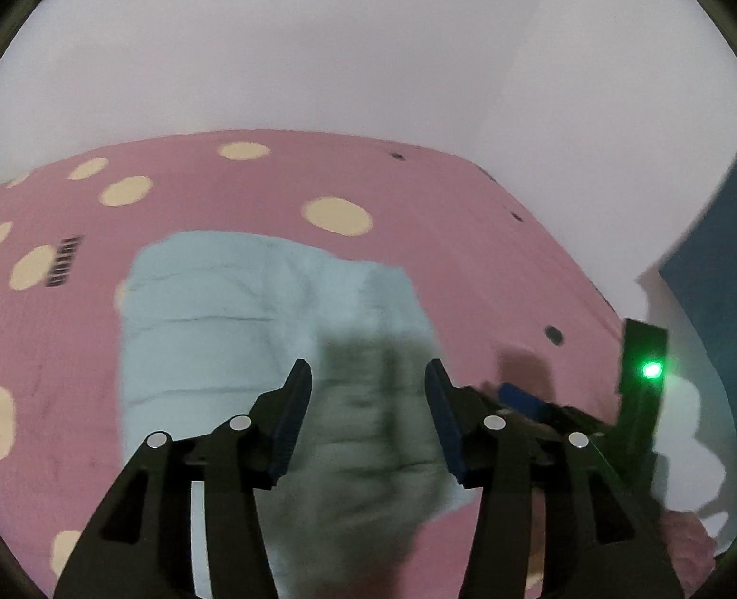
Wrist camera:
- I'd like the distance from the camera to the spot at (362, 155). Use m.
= 0.610
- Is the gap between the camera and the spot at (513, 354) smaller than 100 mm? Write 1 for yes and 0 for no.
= 0
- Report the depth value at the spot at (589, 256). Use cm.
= 62.5
